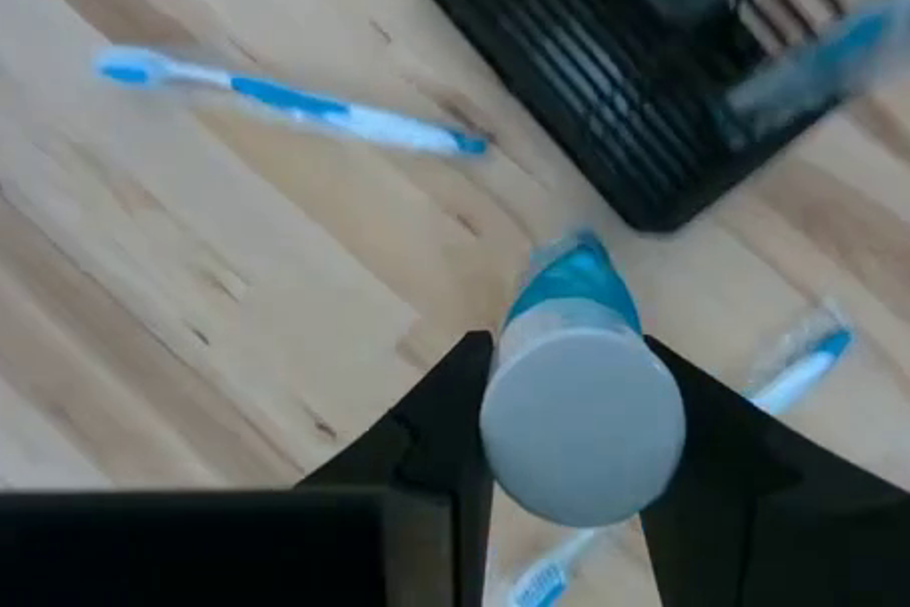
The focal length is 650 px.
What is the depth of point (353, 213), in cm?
29.4
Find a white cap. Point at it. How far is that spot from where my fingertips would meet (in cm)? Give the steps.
Where the fingertips would meet: at (560, 358), depth ≈ 10.9 cm
White cap: at (580, 385), depth ≈ 7.1 cm
Forward = object depth − fingertip depth = 7.1 − 10.9 = -3.8 cm
Right of the fingertips ≈ -0.2 cm
Down from the fingertips ≈ -0.4 cm
Total distance = √(forward² + right² + down²) = √((-3.8)² + (-0.2)² + (-0.4)²) = 3.8 cm
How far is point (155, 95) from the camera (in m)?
0.306
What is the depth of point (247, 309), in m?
0.307
